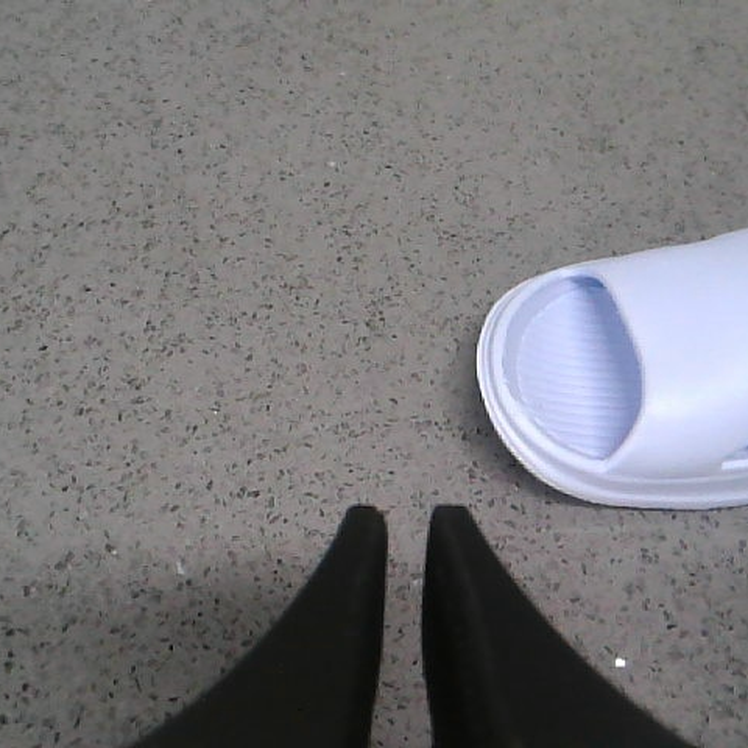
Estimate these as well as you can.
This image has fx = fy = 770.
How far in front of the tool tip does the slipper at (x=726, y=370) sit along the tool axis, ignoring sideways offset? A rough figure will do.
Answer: 13 cm ahead.
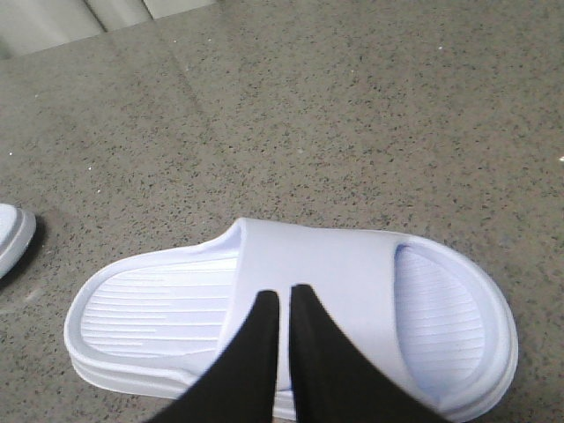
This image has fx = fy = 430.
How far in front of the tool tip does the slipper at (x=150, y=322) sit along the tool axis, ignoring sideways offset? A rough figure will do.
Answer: 11 cm ahead.
